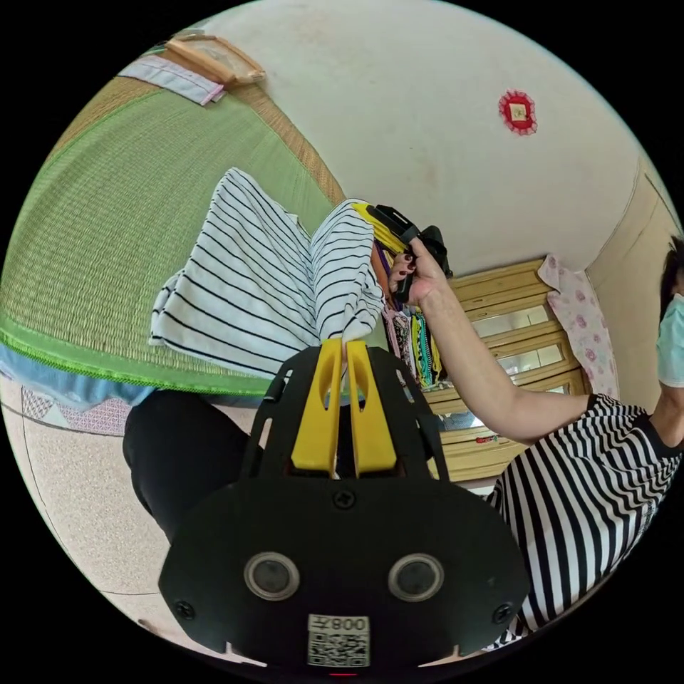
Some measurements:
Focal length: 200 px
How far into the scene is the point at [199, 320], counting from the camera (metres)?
Approximately 0.27 meters.

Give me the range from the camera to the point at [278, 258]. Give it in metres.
I'd say 0.48 meters.

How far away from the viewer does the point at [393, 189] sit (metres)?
1.36 meters or so.

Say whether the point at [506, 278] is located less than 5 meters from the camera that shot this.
Yes.

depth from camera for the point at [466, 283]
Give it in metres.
Approximately 2.44 meters.

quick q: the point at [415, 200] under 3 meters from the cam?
Yes.

